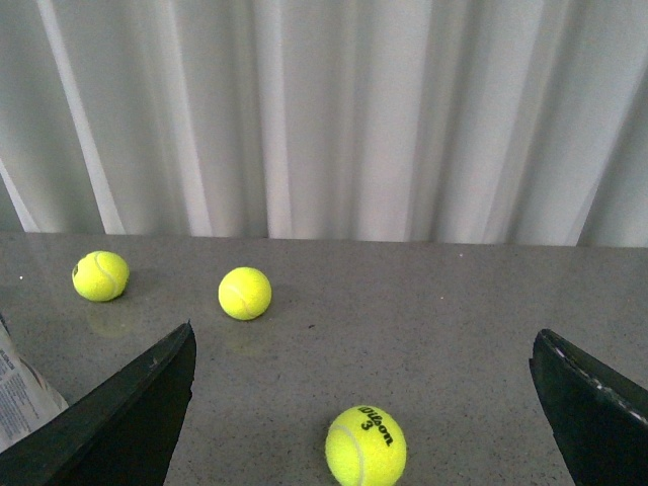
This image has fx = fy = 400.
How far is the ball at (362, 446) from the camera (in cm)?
33.5
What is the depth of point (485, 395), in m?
0.429
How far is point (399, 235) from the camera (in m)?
0.719
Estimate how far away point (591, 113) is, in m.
0.605
